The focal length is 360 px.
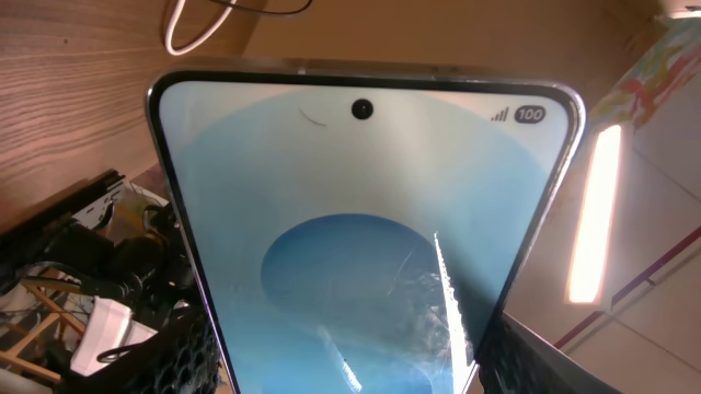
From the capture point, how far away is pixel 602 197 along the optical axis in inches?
68.41

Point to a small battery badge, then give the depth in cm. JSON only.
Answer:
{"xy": [530, 114], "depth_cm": 6.0}

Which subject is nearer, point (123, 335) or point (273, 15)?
point (123, 335)

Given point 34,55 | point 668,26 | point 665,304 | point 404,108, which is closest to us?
point 404,108

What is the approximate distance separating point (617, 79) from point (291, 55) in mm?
743

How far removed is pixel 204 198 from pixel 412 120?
42 millimetres

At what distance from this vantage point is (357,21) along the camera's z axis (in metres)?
0.788

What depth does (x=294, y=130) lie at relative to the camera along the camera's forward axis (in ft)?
0.203

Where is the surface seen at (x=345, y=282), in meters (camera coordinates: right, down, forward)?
(-0.001, 0.019, 0.079)

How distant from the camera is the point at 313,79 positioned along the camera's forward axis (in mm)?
58

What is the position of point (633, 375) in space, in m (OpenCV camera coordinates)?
(1.517, 0.955, 1.885)

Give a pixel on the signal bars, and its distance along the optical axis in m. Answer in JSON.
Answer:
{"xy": [504, 114], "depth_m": 0.060}

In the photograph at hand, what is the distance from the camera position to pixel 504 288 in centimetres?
7.9

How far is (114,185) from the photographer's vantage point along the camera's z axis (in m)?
0.559

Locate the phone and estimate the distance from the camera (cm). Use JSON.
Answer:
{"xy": [360, 252], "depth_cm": 7.5}

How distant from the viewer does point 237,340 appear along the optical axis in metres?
0.090

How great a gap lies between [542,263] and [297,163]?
262.7 centimetres

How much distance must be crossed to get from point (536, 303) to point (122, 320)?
91.77 inches

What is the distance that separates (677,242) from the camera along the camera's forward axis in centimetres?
178.1

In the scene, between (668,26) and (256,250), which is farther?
(668,26)
